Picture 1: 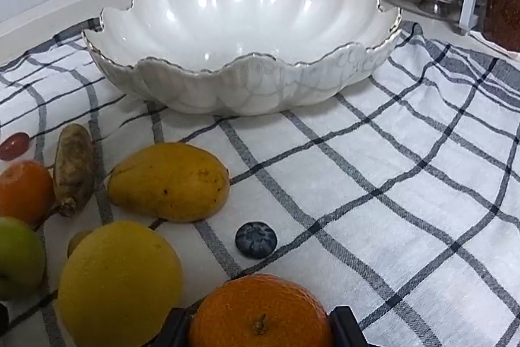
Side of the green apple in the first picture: left.
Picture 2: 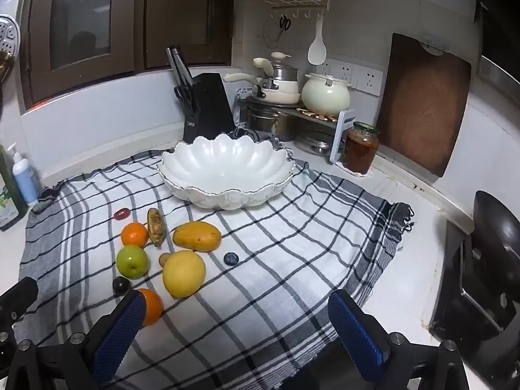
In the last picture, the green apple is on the left.
